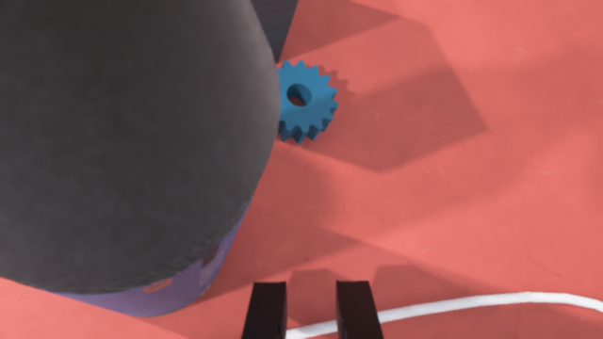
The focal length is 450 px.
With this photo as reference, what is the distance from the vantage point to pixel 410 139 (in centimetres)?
20.9

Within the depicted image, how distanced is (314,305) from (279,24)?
11.0 centimetres

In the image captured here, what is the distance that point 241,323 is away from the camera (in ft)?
0.54

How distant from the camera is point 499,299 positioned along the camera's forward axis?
0.615 feet

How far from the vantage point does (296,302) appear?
173 mm

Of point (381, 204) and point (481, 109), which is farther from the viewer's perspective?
point (481, 109)

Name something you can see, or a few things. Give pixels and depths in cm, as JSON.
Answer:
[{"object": "gear", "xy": [306, 92], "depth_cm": 19.5}, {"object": "bottle", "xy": [130, 145], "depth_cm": 4.0}]

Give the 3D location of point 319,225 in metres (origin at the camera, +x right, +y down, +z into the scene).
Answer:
(0.008, 0.023, 0.185)

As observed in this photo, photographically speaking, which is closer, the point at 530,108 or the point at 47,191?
the point at 47,191

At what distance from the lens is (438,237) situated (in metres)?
0.20

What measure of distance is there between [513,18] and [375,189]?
0.14m

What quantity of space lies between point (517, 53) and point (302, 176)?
5.60 inches

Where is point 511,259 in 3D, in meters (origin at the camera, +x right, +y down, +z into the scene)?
(0.093, 0.040, 0.200)

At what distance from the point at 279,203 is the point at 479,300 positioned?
3.58 inches

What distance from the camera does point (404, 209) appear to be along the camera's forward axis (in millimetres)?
196

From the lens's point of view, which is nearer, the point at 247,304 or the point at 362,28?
the point at 247,304

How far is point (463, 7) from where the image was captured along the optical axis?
9.64 inches

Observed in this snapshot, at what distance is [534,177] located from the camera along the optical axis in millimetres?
217
